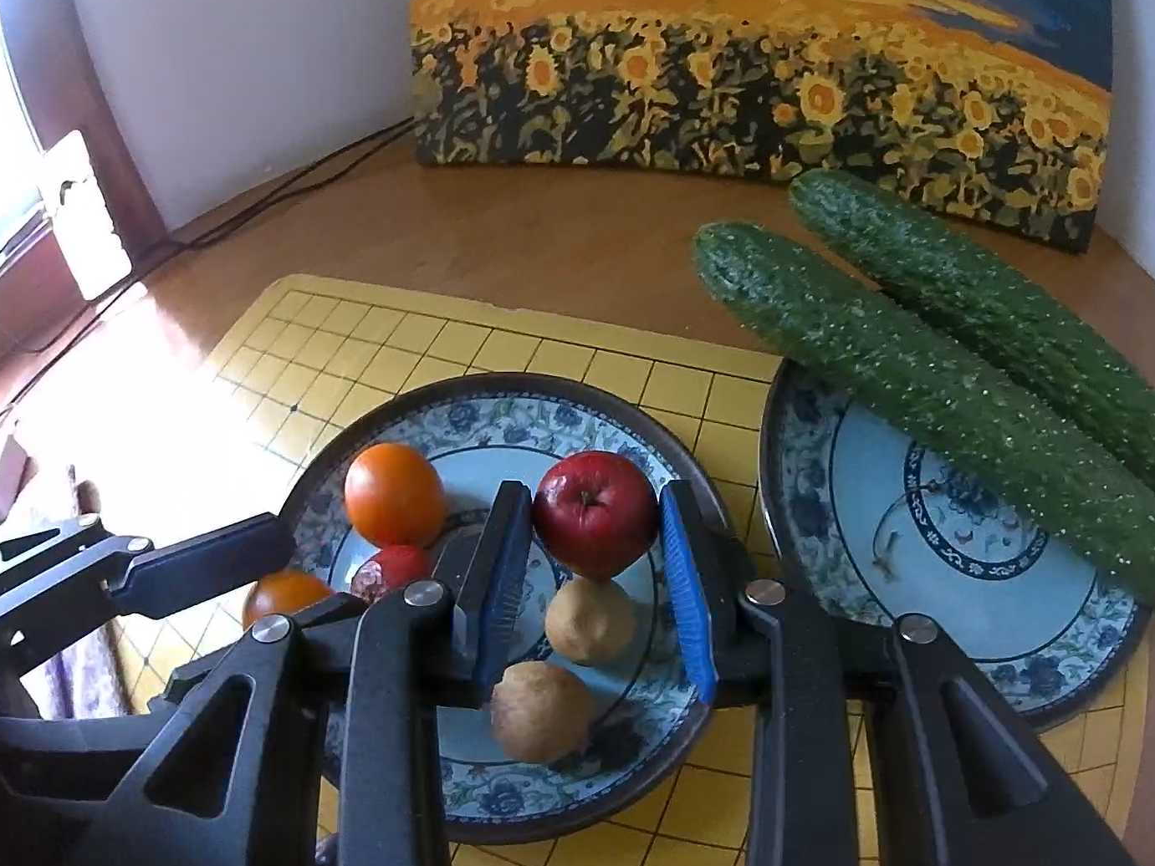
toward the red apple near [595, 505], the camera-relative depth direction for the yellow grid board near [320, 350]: closer
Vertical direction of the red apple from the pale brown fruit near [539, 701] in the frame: up
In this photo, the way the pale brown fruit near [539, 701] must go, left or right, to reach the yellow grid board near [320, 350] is left.
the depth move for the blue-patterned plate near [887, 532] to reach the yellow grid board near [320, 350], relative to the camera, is farther
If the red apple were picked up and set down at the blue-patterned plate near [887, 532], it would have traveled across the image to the right.
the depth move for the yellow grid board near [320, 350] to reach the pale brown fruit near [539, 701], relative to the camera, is closer
